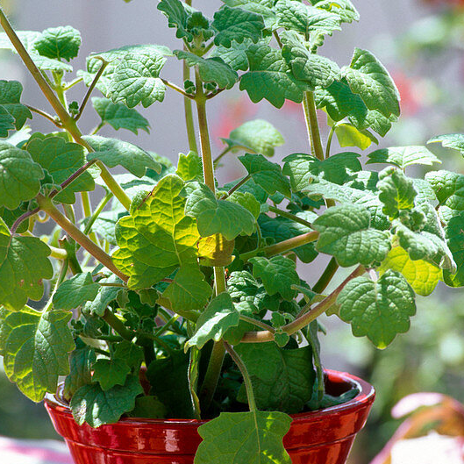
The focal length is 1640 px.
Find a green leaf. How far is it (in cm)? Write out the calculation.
Pixel: (156, 236)
Edge pixels: (134, 289), (181, 180)
Apparent span = sqrt((181 - 134)**2 + (289 - 180)**2) = 119 px
True span ~ 6.0 cm
Distance from the camera = focal length * true span / apparent span = 1640 * 6.0 / 119 = 82.7 cm
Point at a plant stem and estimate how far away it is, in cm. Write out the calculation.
Pixel: (80, 238)
Edge pixels: (38, 198), (126, 281)
Apparent span = sqrt((126 - 38)**2 + (281 - 198)**2) = 121 px
True span ~ 6.2 cm
Distance from the camera = focal length * true span / apparent span = 1640 * 6.2 / 121 = 84.0 cm
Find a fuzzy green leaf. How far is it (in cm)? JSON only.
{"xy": [244, 459], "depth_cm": 81.1}
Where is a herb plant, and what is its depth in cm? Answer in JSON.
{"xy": [189, 224], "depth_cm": 83.2}
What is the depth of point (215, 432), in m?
0.816
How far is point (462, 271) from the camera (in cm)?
79.8
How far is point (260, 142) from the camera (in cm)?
97.0
